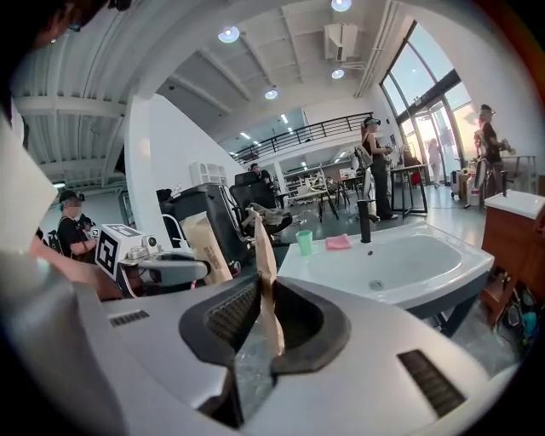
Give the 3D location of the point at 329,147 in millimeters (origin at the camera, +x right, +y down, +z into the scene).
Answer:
(2737, -3129, 5309)

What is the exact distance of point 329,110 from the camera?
4.887 metres

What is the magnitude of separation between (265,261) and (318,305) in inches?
2.12

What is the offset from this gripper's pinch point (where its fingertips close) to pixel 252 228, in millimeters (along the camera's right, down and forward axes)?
(-211, 108, 1370)

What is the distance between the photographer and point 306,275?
1.291 feet

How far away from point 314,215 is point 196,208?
2.683 meters

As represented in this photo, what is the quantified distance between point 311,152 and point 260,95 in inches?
148.56

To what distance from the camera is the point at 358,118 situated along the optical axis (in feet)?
14.758

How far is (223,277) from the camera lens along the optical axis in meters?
0.176

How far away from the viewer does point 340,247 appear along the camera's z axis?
49.3 cm

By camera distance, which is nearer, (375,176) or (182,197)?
(182,197)

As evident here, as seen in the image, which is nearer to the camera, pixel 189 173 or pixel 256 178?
pixel 256 178

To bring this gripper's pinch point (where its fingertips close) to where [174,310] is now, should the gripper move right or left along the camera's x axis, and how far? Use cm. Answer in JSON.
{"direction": "left", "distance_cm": 4.6}

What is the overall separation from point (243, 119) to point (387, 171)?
22.026 ft

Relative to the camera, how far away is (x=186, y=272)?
0.155 m

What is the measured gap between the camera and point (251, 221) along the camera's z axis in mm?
1527

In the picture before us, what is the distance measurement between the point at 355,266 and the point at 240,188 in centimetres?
161.0

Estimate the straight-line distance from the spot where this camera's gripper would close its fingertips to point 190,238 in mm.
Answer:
134

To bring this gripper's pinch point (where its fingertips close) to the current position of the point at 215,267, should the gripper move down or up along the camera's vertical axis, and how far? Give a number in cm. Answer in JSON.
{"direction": "down", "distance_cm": 2.6}

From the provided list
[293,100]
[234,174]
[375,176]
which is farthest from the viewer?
[293,100]

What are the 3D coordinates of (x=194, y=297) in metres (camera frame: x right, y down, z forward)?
(-0.048, 0.052, 0.065)

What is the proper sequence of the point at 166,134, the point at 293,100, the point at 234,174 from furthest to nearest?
the point at 293,100, the point at 234,174, the point at 166,134

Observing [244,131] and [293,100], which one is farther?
[244,131]

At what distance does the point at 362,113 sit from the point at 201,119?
26.066ft

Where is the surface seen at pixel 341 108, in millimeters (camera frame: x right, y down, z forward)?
(3336, -5084, 4666)

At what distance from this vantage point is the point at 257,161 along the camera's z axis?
6.421 m

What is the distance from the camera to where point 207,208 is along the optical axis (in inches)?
48.86
